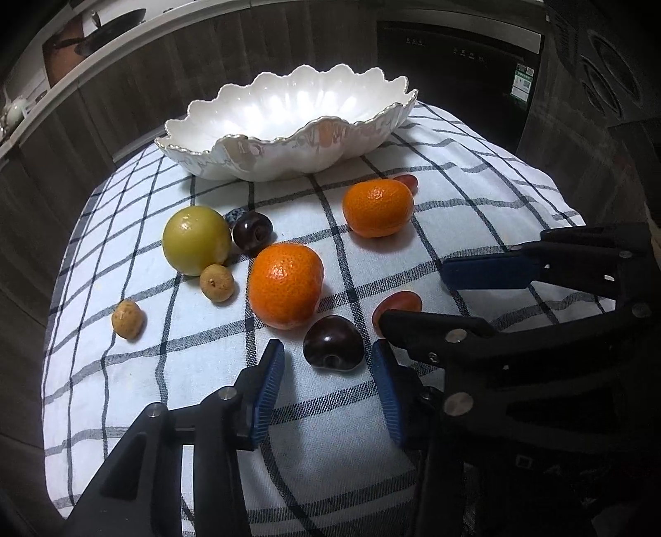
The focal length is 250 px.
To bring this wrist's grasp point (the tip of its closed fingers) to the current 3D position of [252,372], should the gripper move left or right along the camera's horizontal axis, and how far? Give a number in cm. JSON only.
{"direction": "left", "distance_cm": 2.8}

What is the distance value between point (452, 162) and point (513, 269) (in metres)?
0.17

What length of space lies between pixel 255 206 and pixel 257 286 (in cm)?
11.3

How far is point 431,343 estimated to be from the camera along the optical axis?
75 millimetres

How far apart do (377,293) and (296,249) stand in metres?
0.06

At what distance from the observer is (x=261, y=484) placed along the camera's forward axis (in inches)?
3.55

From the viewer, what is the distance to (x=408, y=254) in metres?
0.16

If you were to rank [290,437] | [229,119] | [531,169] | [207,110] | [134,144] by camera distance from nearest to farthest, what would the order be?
[290,437], [531,169], [207,110], [229,119], [134,144]

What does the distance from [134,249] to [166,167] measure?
15.7 cm

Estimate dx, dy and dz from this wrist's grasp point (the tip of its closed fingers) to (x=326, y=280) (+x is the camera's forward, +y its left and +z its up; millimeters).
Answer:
(23, 1, 35)

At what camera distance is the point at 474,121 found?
1.507 ft

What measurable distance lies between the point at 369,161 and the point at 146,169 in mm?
315

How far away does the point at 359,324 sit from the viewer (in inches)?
5.35

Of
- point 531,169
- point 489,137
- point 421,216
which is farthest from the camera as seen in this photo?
point 489,137

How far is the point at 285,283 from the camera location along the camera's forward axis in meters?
0.11

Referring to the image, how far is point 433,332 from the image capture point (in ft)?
0.27

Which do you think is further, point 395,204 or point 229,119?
point 229,119

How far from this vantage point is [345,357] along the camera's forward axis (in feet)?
0.35

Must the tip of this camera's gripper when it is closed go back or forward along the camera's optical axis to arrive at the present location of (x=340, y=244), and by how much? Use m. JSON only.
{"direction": "forward", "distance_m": 0.038}

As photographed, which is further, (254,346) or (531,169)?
(531,169)

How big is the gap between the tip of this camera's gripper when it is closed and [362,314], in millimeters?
26

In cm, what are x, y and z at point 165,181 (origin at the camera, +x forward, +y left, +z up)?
(24.9, 20.0, 12.2)

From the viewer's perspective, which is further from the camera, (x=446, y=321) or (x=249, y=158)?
(x=249, y=158)

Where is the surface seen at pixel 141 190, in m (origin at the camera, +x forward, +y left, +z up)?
(0.247, 0.240, 0.117)

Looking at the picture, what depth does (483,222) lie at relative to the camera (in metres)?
0.17

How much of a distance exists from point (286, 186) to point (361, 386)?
0.17 m

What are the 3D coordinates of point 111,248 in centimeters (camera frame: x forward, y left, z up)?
(19.4, 22.7, 3.5)
